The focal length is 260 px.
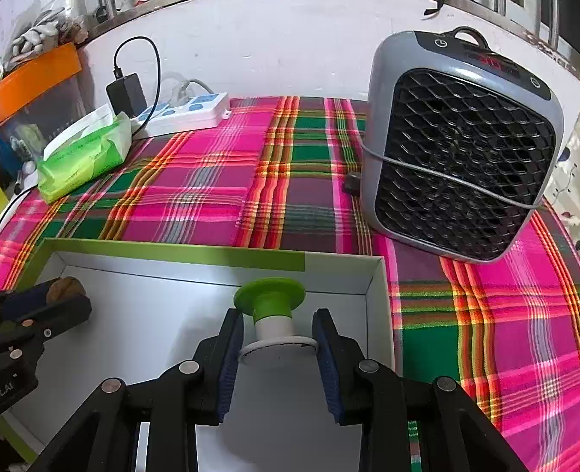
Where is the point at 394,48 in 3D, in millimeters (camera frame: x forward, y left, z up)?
(95, -50, 89)

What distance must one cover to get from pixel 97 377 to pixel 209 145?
0.248 meters

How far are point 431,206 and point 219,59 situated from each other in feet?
1.341

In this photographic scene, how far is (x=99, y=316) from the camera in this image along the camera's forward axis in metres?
0.135

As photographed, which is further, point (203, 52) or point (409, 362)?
point (203, 52)

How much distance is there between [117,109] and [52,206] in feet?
0.554

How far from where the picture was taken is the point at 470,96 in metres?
0.085

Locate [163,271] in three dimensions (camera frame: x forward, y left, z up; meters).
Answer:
(0.145, 0.076, -0.021)

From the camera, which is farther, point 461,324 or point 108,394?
point 461,324

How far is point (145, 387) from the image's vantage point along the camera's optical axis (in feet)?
0.208

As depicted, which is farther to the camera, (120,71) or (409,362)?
(120,71)

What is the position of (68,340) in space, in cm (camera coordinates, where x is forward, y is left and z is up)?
(12.1, 15.0, -6.9)

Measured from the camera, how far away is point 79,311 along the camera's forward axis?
117mm

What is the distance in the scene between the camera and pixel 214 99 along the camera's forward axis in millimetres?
312

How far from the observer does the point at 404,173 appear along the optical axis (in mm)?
127

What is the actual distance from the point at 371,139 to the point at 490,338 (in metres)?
0.139

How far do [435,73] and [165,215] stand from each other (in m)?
0.203

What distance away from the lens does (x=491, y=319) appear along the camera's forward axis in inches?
4.91

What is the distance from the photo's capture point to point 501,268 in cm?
15.1

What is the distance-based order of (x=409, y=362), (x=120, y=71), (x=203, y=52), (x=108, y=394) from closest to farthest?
1. (x=108, y=394)
2. (x=409, y=362)
3. (x=120, y=71)
4. (x=203, y=52)

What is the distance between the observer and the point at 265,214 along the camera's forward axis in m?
0.189

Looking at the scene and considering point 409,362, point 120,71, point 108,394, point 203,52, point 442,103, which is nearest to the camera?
point 108,394

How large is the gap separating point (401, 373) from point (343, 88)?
0.402m
